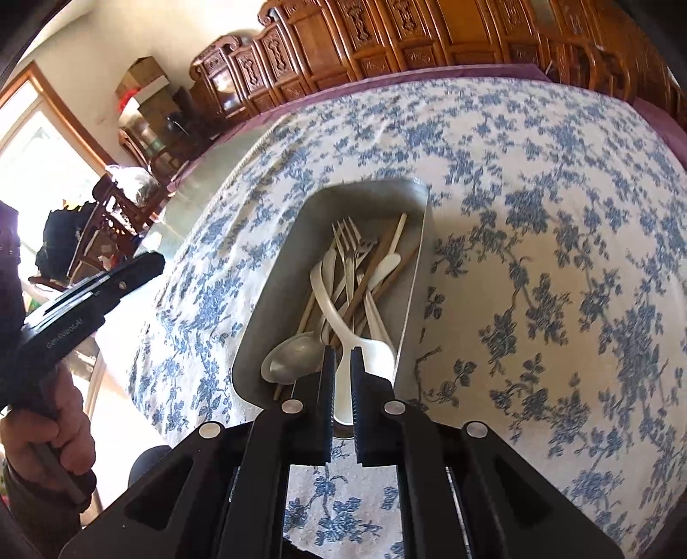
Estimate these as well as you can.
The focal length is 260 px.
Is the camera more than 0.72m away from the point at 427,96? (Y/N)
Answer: N.
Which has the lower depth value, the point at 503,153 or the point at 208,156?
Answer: point at 503,153
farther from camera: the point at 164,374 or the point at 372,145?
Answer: point at 372,145
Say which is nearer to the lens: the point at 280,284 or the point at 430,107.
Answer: point at 280,284
